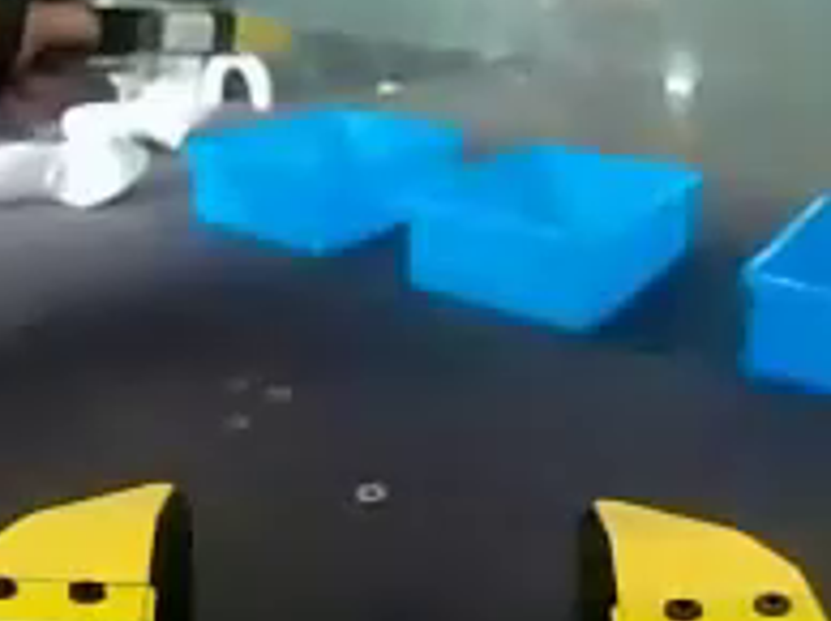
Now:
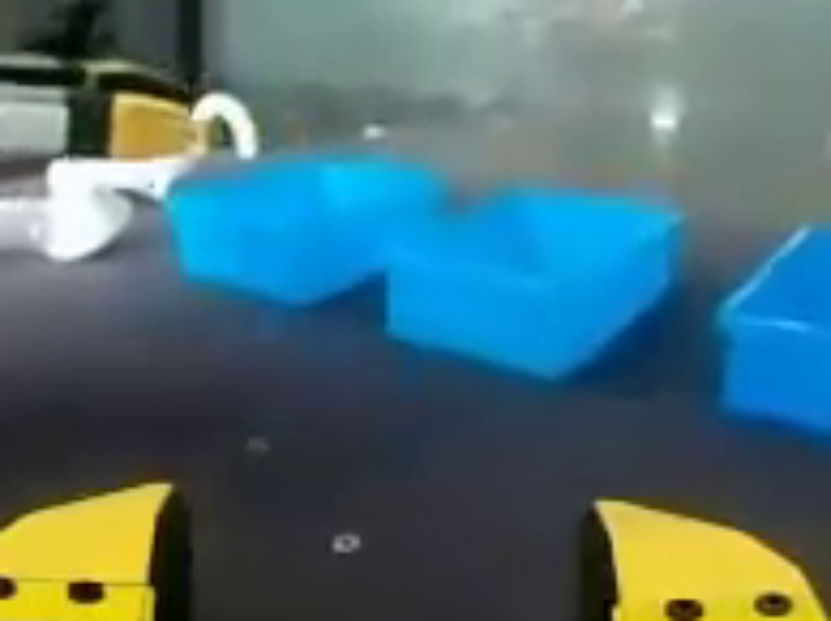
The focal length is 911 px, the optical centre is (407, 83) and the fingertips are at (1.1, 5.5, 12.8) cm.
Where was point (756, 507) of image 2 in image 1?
[760, 495]
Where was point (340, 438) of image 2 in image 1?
[360, 389]
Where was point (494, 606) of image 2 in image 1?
[502, 568]
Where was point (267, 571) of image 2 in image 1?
[282, 528]
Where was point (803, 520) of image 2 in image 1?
[809, 503]
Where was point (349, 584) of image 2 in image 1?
[364, 541]
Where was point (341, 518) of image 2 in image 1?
[363, 470]
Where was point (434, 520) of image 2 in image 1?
[452, 473]
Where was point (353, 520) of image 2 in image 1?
[375, 471]
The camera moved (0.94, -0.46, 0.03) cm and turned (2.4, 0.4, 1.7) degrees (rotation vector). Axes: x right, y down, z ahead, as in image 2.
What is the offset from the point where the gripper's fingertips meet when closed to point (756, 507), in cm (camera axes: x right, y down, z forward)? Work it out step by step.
Match in image 1: (760, 495)
Lens distortion: too large to triangulate
Estimated depth ≈ 29.8 cm
Right of the camera ≈ 13.1 cm
Down from the camera ≈ 16.0 cm
From the fingertips = (right, down, depth) − fingertips = (13.1, 16.0, 29.8) − (1.1, 5.5, 12.8) = (12.0, 10.5, 17.0) cm
Between the fingers? no
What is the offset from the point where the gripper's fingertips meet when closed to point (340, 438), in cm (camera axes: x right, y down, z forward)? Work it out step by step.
Match in image 1: (360, 389)
Lens distortion: too large to triangulate
Estimated depth ≈ 36.2 cm
Right of the camera ≈ -2.8 cm
Down from the camera ≈ 15.0 cm
From the fingertips = (right, down, depth) − fingertips = (-2.8, 15.0, 36.2) − (1.1, 5.5, 12.8) = (-3.9, 9.5, 23.4) cm
Between the fingers? no
